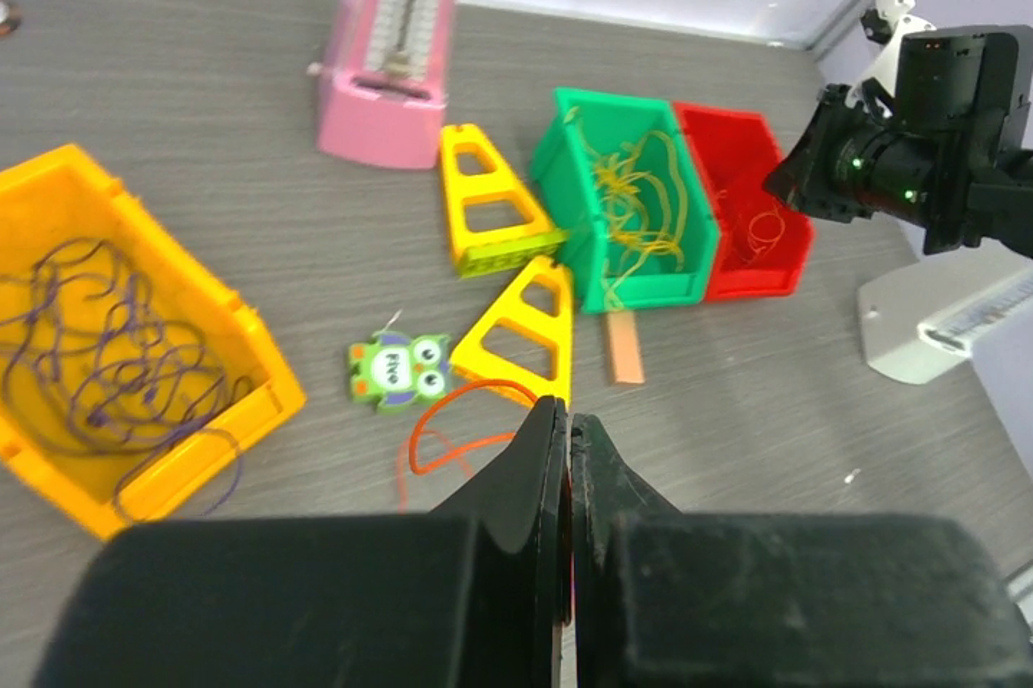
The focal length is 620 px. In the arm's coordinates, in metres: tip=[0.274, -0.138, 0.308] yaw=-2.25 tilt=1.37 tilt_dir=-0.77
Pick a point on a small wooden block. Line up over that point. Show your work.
Small wooden block: pixel (620, 321)
Going straight down, the gripper lands at: (377, 572)
Error right in the picture: about 0.168 m
Error up in the picture: about 0.209 m
Picture right, in the arm's axes = (cos(yaw), sin(yaw)) = (cos(-2.25), sin(-2.25)) = (-0.628, -0.778)
Picture up, in the arm's axes = (-sin(yaw), cos(yaw)) = (0.778, -0.628)
Move = error right * picture right + error up * picture up = 0.168 * (-0.628, -0.778) + 0.209 * (0.778, -0.628) = (0.057, -0.262) m
Goal = tip + move = (0.274, -0.138) + (0.057, -0.262) = (0.331, -0.400) m
Length of the move = sqrt(0.057^2 + (-0.262)^2) = 0.268 m
Lined up before moving (within 0.02 m)? 0.268 >= 0.02, so no
